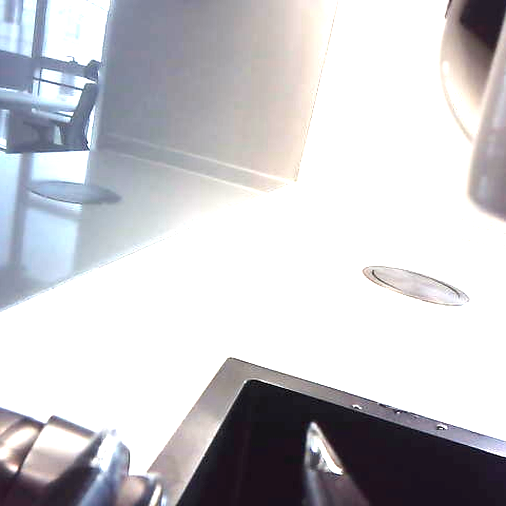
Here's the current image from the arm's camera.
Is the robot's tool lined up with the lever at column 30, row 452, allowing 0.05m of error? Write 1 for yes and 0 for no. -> 0
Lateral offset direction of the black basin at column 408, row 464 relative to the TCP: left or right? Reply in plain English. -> The side of the gripper that the black basin at column 408, row 464 is on is the right.
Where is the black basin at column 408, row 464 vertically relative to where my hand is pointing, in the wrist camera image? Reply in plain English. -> In the gripper's frame, the black basin at column 408, row 464 sits relative to its pointing line, up or down, at 0.236m down.
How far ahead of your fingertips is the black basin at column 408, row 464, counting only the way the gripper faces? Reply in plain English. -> The axial distance from the jaws to the black basin at column 408, row 464 is 0.178m.
